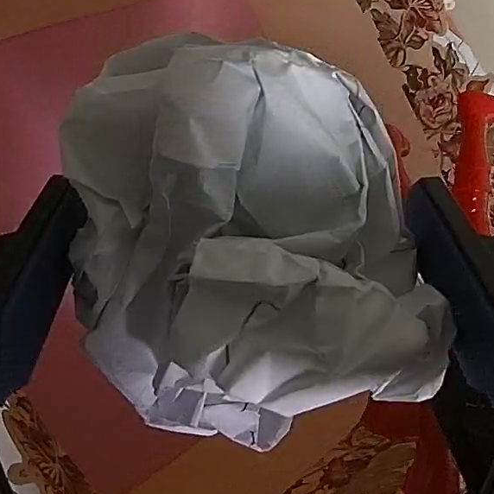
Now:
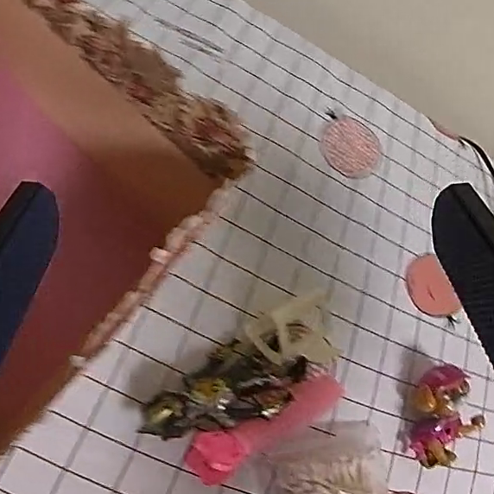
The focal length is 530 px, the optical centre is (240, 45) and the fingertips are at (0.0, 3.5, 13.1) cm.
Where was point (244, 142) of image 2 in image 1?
out of view
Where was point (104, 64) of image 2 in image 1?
[429, 105]
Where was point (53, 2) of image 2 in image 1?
[402, 17]
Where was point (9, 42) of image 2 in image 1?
[291, 20]
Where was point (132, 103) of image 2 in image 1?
[437, 154]
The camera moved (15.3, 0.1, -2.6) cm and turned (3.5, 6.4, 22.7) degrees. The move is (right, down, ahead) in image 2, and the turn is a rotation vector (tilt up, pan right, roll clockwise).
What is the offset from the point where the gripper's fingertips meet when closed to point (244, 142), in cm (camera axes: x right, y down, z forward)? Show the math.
Match in image 1: out of view, so can't triangulate
Depth ≈ 25.9 cm
Right of the camera = (x - centre x) * depth / focal length = (244 - 240) * 25.9 / 530 = 0.2 cm
Down from the camera = (y - centre y) * depth / focal length = (142 - 45) * 25.9 / 530 = 4.7 cm
From the fingertips = (right, down, depth) - fingertips = (0.2, 4.7, 25.9) - (0.0, 3.5, 13.1) = (0.2, 1.2, 12.8) cm
Is that point where the fingertips would close? no
